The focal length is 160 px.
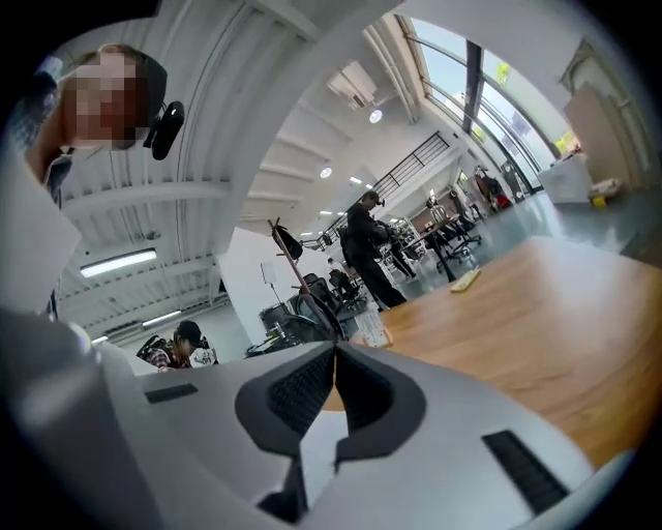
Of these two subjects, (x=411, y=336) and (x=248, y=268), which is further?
(x=248, y=268)

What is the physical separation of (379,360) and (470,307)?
515mm

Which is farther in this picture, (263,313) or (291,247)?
(263,313)

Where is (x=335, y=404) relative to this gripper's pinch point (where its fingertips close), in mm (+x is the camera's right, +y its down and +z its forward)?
(13, 323, 235)

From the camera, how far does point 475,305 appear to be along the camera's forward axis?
0.373 meters

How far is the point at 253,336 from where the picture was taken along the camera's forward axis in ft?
8.651

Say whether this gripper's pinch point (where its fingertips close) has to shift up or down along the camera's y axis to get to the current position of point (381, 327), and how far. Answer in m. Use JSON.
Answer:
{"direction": "down", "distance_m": 0.174}

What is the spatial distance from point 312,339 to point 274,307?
238.0 cm

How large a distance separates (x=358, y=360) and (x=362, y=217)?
172.3 cm

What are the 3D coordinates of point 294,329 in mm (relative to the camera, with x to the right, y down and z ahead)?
(-253, 411, 949)

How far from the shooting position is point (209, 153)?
121.2 centimetres

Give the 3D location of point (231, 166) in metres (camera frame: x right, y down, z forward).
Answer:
(-1.254, -1.226, 1.513)

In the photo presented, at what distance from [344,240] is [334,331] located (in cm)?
121.0

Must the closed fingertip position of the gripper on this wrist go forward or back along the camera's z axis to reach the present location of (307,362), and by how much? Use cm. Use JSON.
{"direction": "back", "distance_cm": 3.3}

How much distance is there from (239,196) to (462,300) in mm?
2394

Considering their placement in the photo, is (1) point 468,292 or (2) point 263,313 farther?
(2) point 263,313

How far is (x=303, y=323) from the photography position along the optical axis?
866mm

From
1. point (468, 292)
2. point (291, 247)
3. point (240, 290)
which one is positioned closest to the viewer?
point (468, 292)

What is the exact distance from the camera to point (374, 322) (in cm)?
55.5

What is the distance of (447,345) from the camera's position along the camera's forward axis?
31.8 cm

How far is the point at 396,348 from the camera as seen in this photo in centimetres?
46.2

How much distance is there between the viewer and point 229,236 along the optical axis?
93.31 inches

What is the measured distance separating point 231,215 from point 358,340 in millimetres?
2357

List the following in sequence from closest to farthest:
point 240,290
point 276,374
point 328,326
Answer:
point 276,374 < point 328,326 < point 240,290

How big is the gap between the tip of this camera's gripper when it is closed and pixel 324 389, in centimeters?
3.4

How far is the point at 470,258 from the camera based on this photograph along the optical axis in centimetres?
203.6

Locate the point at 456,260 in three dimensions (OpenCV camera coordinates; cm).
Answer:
(220.8, -10.3, 237.0)
